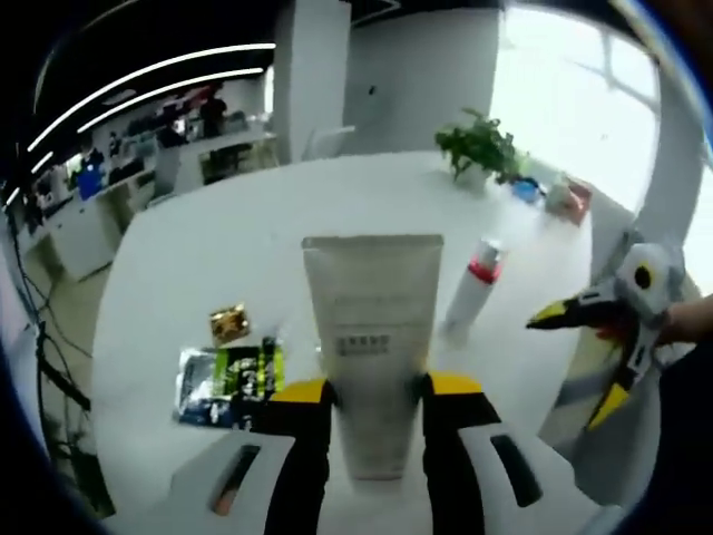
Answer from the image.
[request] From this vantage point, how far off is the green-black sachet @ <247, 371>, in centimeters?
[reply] about 26.0cm
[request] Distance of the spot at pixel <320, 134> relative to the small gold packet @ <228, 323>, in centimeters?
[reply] about 103.0cm
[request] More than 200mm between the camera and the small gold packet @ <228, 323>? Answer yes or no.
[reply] yes
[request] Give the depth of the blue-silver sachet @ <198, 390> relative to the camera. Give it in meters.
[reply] about 0.222m
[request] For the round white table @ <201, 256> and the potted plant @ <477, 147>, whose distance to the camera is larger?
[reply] the potted plant
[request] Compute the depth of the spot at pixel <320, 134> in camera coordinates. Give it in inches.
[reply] about 40.6in
